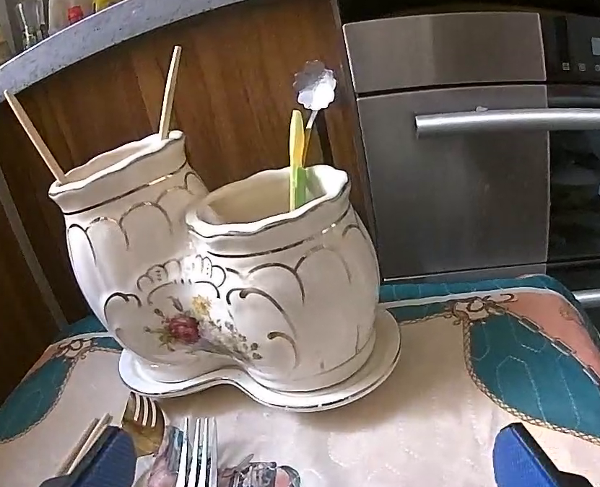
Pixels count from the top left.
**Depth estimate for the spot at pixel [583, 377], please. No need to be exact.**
203 mm

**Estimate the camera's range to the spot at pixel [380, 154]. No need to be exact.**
448 mm

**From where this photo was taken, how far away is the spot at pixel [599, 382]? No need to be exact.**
198 mm

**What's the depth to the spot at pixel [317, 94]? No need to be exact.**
241 mm

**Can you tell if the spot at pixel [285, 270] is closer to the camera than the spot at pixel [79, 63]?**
Yep

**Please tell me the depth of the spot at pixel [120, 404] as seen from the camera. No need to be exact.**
272 mm

